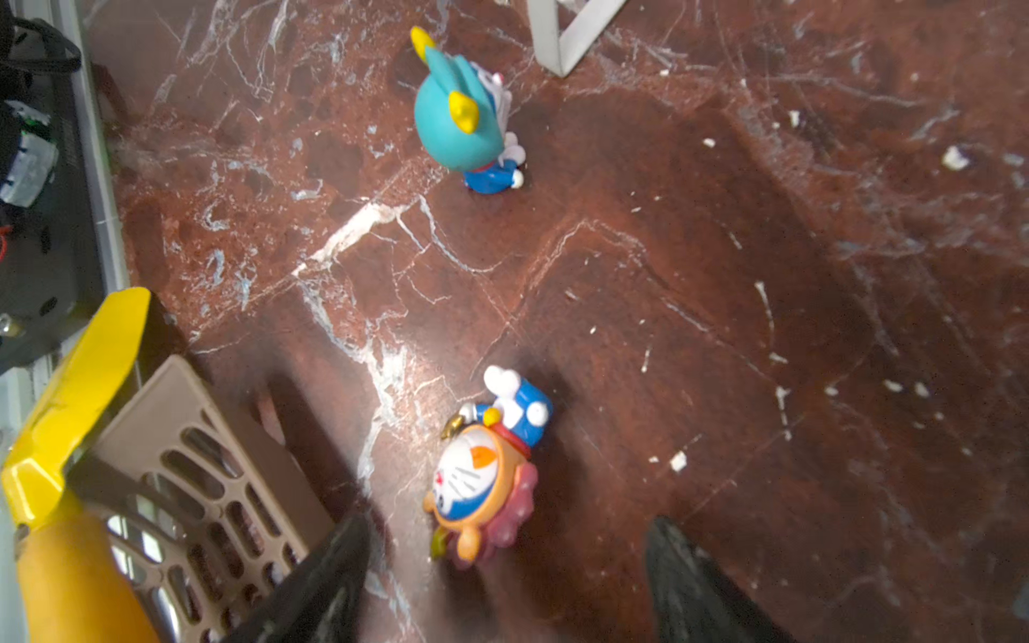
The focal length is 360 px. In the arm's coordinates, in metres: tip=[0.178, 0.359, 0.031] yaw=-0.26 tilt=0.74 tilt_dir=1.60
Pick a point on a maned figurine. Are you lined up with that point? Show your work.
Maned figurine: pixel (462, 103)
Going straight down, the gripper lands at: (497, 530)
Offset right in the picture ~ -0.001 m
Offset up in the picture ~ 0.099 m
Picture right, in the arm's axes = (cos(yaw), sin(yaw)) = (cos(-0.26), sin(-0.26)) = (0.966, -0.257)
Picture up, in the arm's axes = (-sin(yaw), cos(yaw)) = (0.257, 0.966)
Move = offset right * picture right + offset up * picture up = -0.001 * (0.966, -0.257) + 0.099 * (0.257, 0.966) = (0.024, 0.096) m
Goal = tip + move = (0.178, 0.359) + (0.024, 0.096) = (0.202, 0.455) m
Length of the move = sqrt(0.024**2 + 0.096**2) = 0.099 m
Lined up (within 0.02 m)? 0.099 >= 0.02, so no
